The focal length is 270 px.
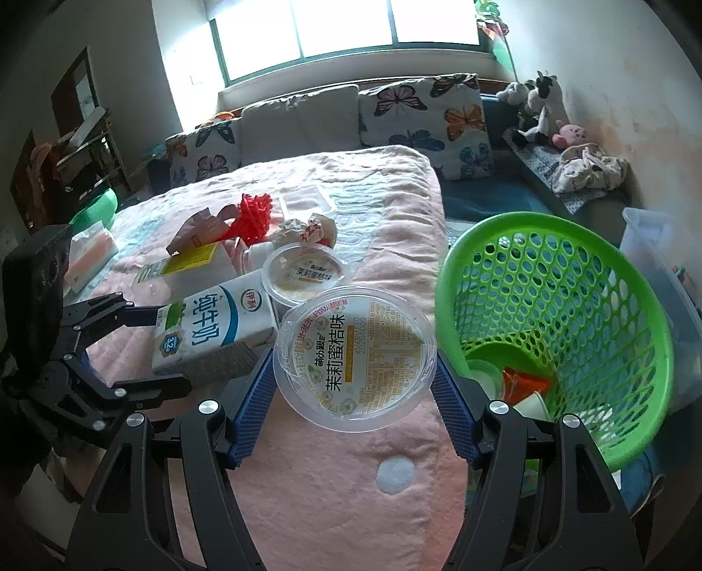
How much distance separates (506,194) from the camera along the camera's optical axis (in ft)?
2.922

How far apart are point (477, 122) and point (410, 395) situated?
121.5 cm

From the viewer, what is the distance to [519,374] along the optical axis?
344mm

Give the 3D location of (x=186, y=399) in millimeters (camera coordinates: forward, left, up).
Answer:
(173, 135, -94)

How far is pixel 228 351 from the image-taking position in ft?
0.537

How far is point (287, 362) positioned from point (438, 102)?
1.167 meters

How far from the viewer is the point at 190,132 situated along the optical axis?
1.062m

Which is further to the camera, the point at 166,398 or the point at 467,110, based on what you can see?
the point at 467,110

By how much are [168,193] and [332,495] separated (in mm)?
812

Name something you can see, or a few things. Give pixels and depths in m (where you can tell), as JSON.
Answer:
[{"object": "clear plastic jelly cup", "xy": [355, 355]}, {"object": "tissue pack", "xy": [92, 252]}, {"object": "orange wrapper", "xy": [522, 382], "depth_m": 0.330}, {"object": "clear bin", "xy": [659, 245]}, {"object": "green basket", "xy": [614, 281]}]

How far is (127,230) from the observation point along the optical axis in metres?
0.504

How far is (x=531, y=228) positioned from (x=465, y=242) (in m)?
0.100

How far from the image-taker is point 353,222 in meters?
0.313

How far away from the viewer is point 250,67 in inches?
59.69

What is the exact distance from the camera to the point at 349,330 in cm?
11.6

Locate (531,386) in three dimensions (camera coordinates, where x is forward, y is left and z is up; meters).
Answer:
(0.324, -0.272, -0.157)

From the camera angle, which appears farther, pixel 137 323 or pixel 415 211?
pixel 415 211

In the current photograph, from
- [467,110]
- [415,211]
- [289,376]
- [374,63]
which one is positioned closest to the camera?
[289,376]
